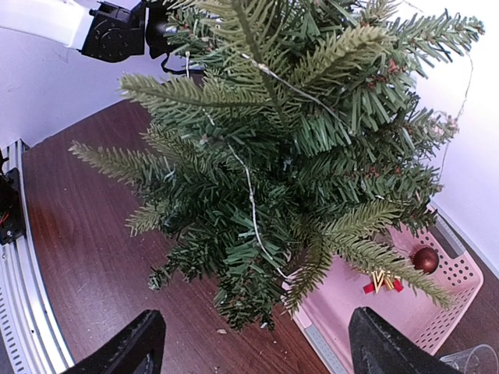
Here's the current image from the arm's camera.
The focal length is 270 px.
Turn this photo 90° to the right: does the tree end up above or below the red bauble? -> above
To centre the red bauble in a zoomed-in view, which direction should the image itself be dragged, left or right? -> left
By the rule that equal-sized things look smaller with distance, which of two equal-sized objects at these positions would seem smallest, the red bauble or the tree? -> the red bauble
